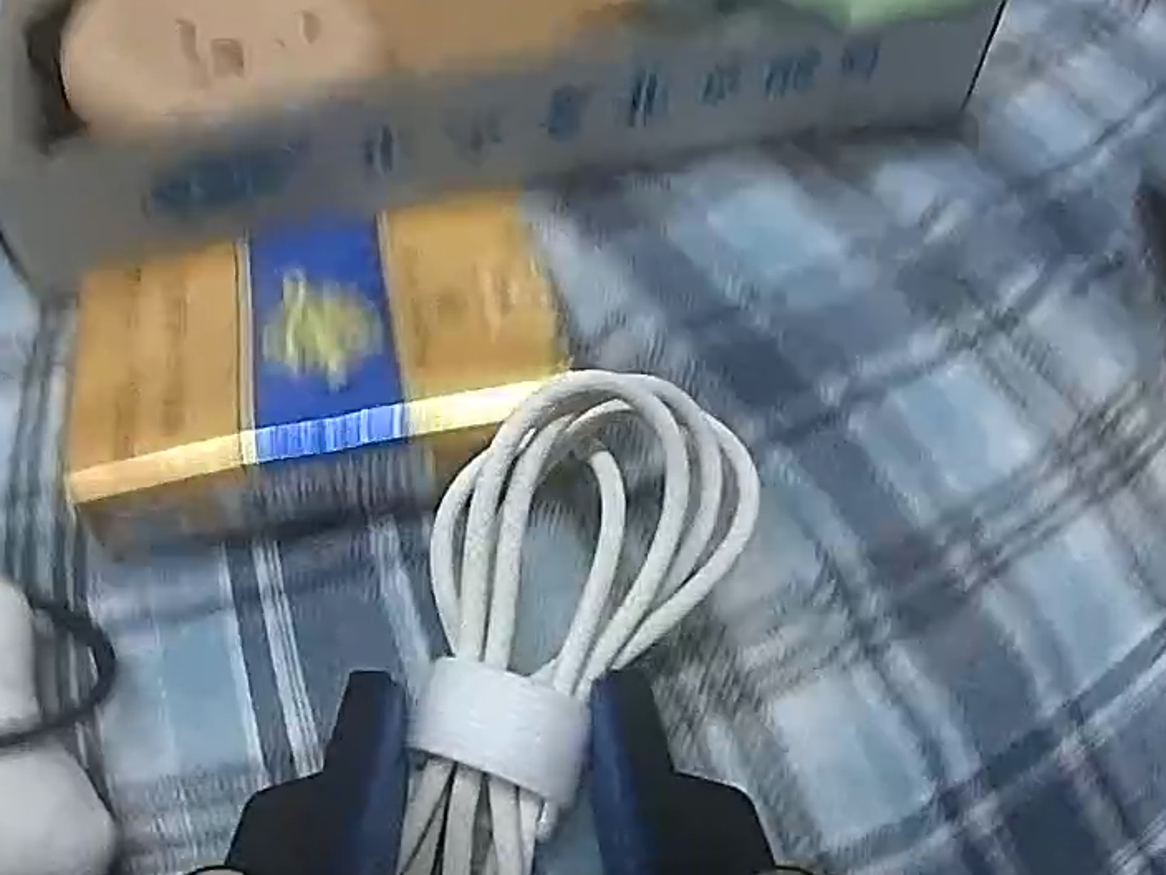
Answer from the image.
distance from camera to the gold-and-blue pack: 0.165 metres.
length of the gold-and-blue pack: 0.085 metres.
the round beige puff range from camera: 0.222 metres.
